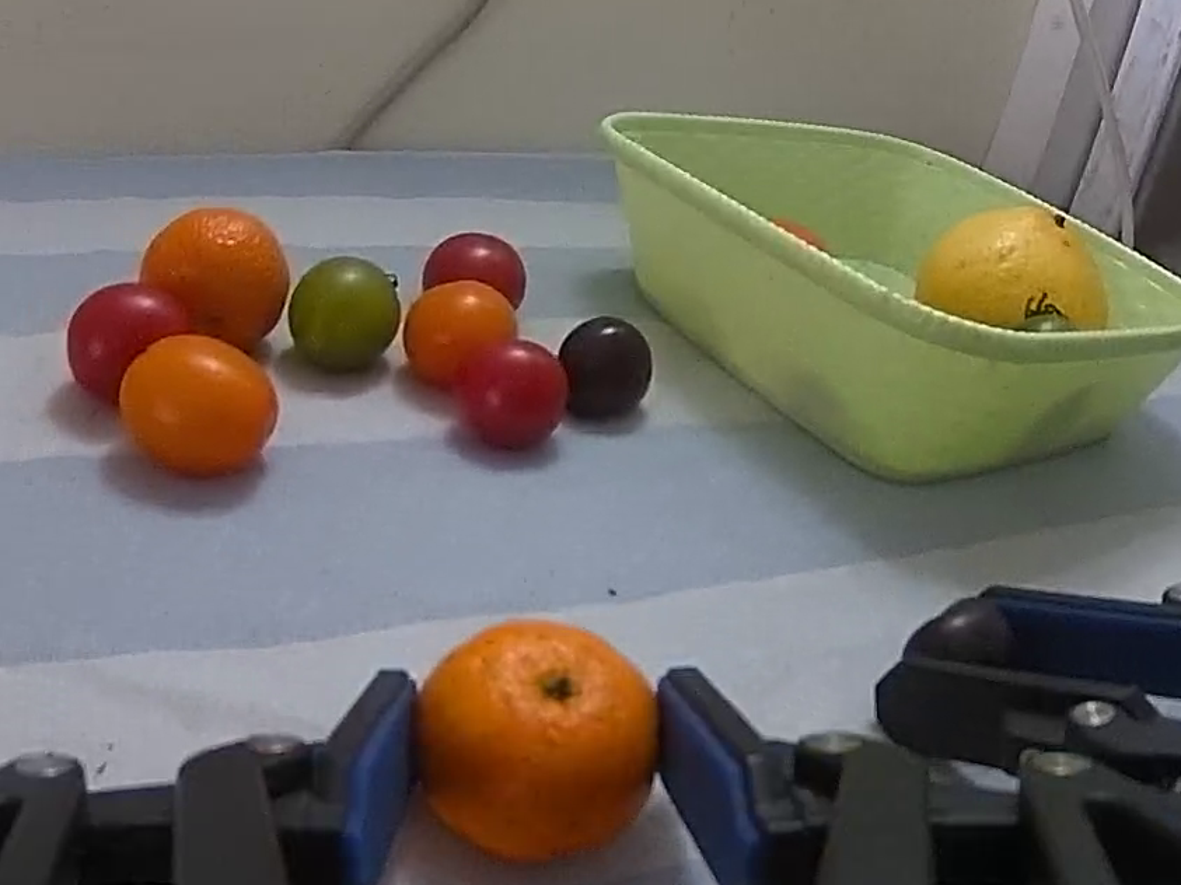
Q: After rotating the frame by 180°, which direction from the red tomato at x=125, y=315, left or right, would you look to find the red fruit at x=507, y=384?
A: Left.
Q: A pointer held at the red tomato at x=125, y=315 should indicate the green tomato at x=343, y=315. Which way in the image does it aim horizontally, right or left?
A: Right.
